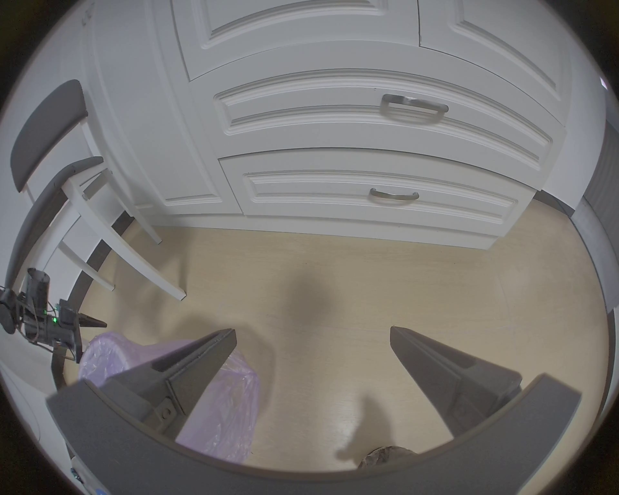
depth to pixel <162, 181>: 412mm.
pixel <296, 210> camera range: 430mm.
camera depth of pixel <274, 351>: 319mm.
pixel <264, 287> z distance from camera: 417mm.
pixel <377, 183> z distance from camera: 322mm.
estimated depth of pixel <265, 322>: 360mm.
